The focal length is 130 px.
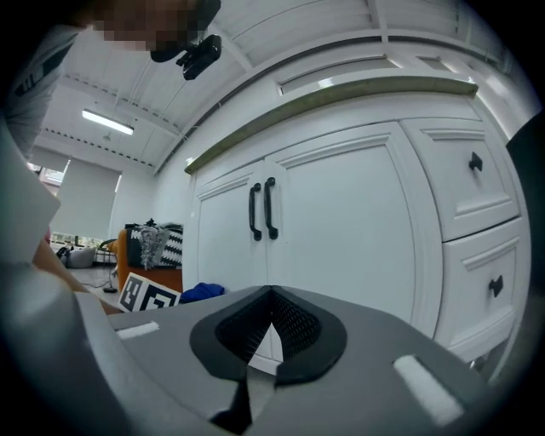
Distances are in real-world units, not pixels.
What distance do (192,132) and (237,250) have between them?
2971mm

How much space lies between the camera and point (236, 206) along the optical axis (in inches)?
11.61

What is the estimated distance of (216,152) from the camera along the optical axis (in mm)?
356

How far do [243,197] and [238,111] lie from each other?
1.698 meters

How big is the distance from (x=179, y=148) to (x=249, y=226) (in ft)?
10.825

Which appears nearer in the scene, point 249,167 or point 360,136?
point 360,136

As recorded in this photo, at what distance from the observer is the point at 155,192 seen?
274.4 cm

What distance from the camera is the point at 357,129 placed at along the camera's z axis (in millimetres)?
183

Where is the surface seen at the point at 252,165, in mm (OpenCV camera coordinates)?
(-48, -132, 290)

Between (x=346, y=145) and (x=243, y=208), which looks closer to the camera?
(x=346, y=145)

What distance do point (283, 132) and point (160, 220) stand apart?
286.5cm

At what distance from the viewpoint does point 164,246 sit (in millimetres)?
546

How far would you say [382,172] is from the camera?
0.160 m

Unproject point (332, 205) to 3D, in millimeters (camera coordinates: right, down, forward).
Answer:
(95, -24, 193)

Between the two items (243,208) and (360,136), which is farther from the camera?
(243,208)

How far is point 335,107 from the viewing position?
20.8cm

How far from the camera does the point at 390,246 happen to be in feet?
0.468

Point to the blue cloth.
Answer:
(203, 292)
